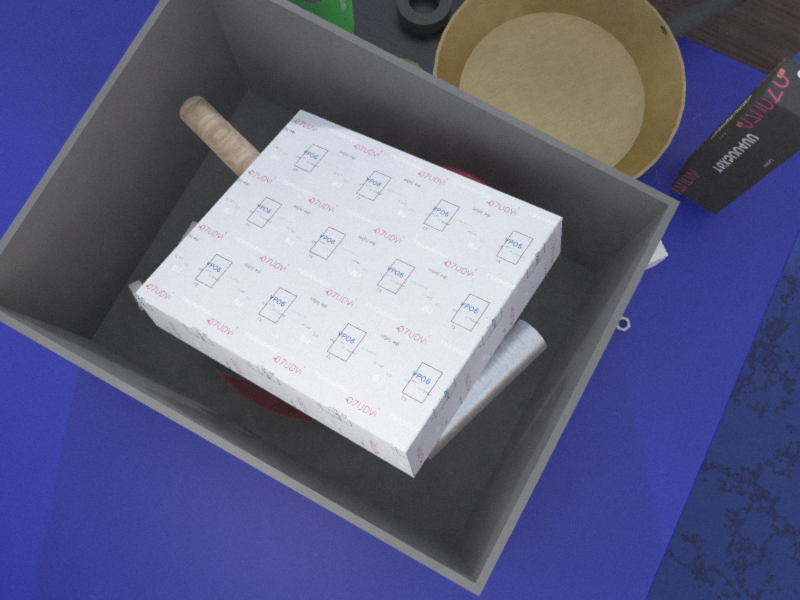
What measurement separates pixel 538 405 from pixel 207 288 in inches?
11.52

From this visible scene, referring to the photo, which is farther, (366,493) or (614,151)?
(614,151)

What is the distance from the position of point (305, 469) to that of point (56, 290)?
249 millimetres

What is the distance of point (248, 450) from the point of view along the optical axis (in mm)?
561

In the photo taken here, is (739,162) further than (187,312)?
Yes

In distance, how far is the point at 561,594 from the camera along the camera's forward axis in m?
0.735

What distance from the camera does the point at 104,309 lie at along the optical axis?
0.768 meters

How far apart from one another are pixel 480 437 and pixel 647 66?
0.402 m

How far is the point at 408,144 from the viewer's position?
0.729 m

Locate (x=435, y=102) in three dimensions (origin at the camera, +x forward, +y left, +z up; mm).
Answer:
(617, -27, 149)

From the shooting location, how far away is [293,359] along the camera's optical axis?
20.57 inches

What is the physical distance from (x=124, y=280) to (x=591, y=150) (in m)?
0.469

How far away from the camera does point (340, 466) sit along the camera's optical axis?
2.467ft

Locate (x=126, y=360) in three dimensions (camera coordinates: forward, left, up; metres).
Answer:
(0.767, 0.256, -0.057)

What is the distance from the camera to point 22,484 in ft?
2.471

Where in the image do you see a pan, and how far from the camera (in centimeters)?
(578, 69), 82.4 centimeters

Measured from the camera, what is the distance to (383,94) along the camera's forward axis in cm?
65.4

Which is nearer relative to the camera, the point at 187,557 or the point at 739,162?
the point at 739,162
